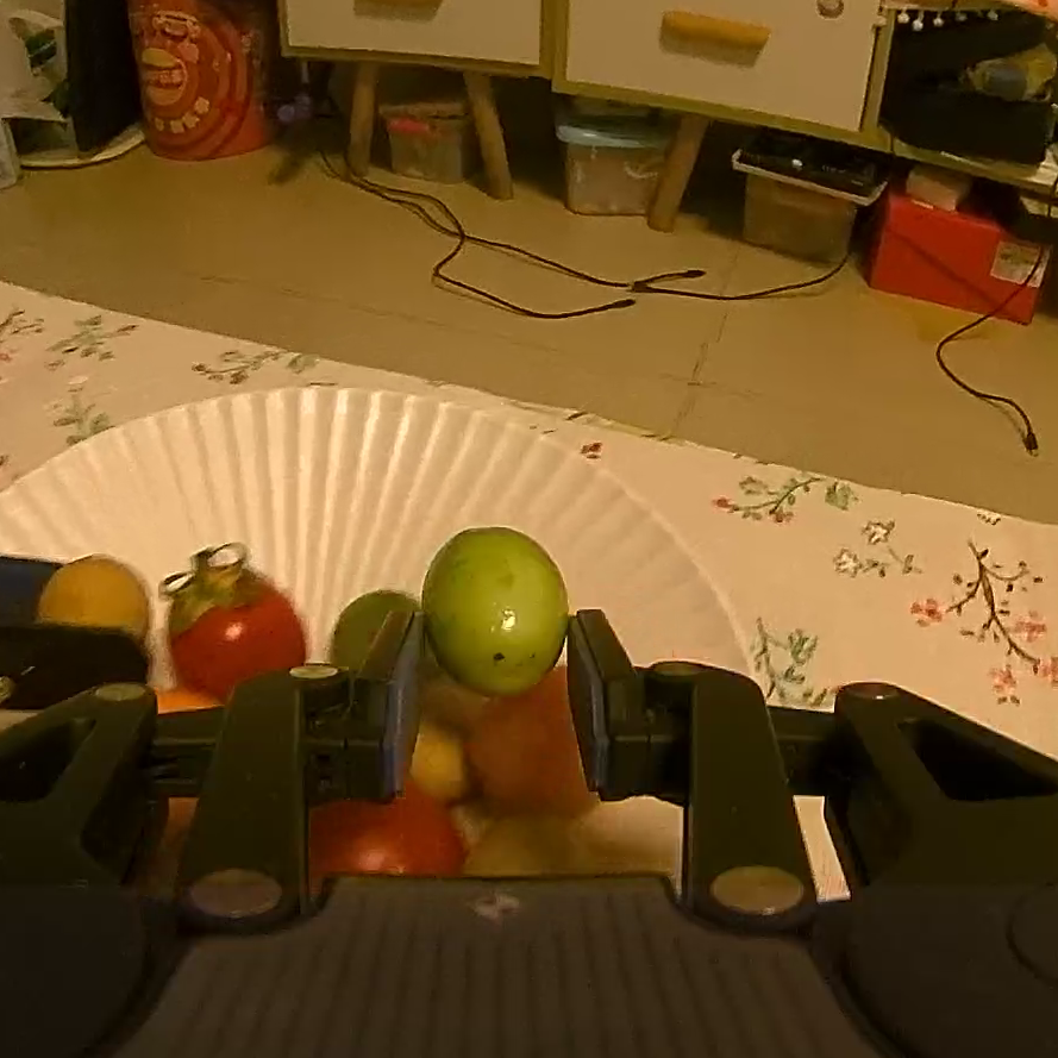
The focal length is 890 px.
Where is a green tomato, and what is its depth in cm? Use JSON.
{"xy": [490, 594], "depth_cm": 14.0}
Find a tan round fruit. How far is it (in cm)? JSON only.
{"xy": [94, 594], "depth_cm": 17.1}
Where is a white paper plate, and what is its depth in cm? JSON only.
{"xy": [345, 486], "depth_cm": 24.3}
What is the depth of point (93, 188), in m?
1.262
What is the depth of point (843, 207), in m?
1.013
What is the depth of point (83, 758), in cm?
7.3
